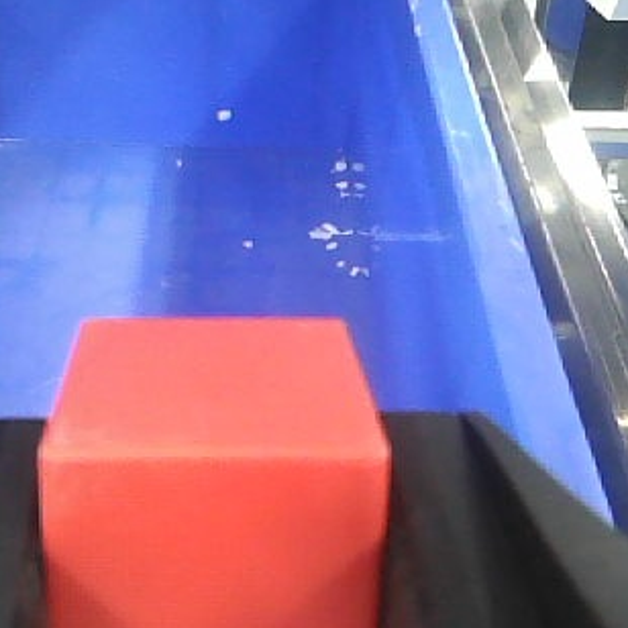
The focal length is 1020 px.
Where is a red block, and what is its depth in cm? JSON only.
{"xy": [217, 459], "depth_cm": 9.4}
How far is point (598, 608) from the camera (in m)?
0.07
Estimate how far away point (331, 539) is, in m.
0.10
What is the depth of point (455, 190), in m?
0.35
